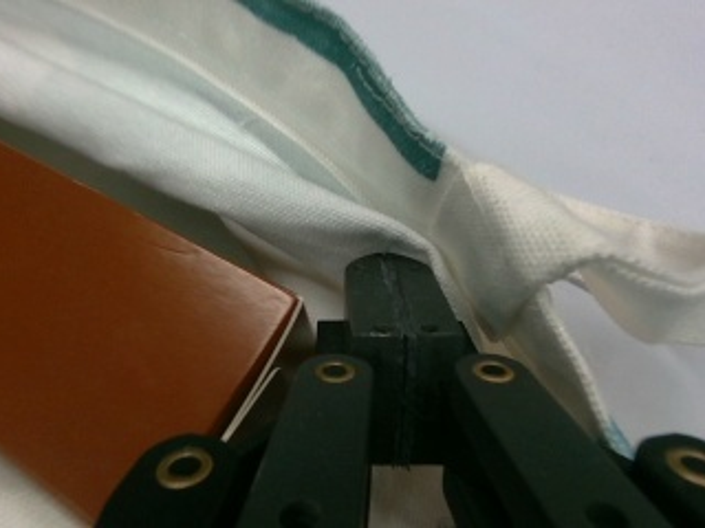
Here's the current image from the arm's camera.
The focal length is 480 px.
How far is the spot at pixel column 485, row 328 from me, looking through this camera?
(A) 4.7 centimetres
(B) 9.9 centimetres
(B)

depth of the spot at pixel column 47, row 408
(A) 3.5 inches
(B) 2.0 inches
(A)

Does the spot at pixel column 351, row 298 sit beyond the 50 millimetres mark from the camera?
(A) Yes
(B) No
(A)

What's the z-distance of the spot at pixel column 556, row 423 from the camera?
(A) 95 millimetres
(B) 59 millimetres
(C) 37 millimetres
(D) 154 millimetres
(B)

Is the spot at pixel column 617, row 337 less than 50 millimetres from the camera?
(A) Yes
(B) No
(B)

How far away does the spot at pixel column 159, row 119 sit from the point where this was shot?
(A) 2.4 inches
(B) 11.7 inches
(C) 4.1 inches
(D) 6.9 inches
(C)

